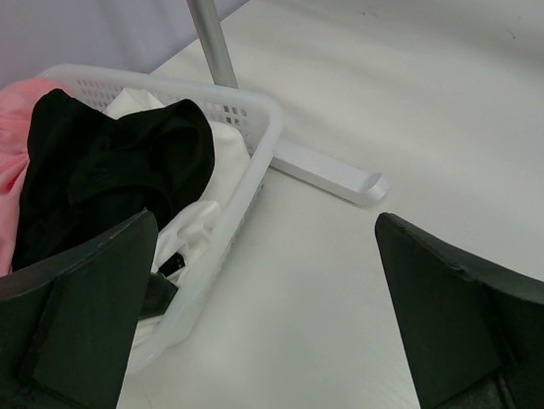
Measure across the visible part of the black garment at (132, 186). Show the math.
Physical size ≈ 13.0 cm
Opposite edges: (25, 179), (201, 192)
Size in pixels = √((201 - 25)² + (192 - 179)²) = 176 px
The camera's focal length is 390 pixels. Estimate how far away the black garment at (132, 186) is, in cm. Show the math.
Depth = focal length × physical size / size in pixels = 390 × 13.0 / 176 = 28.8 cm
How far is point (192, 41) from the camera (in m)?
0.645
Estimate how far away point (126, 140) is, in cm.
30.7
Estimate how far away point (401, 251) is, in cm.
12.5
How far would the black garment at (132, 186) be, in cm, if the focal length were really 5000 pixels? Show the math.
Depth = focal length × physical size / size in pixels = 5000 × 13.0 / 176 = 369.3 cm
